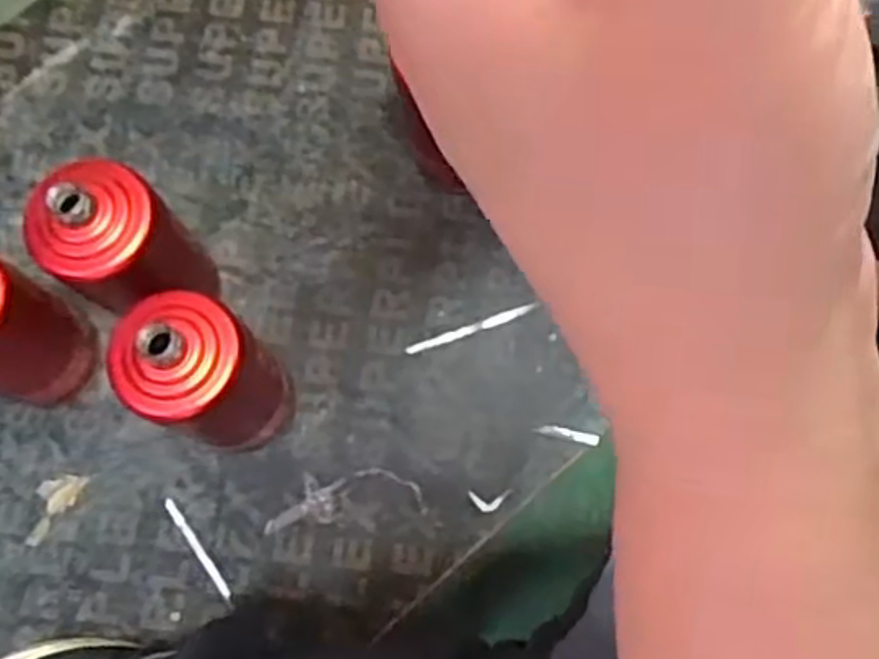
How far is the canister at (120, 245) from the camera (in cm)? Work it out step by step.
Opposite edges: (29, 255), (209, 256)
Real size ~ 12.6 cm
Apparent size = sqrt((209 - 29)**2 + (256 - 255)**2) = 180 px
Focal length ~ 970 px
Distance from the camera = focal length * real size / apparent size = 970 * 12.6 / 180 = 67.9 cm
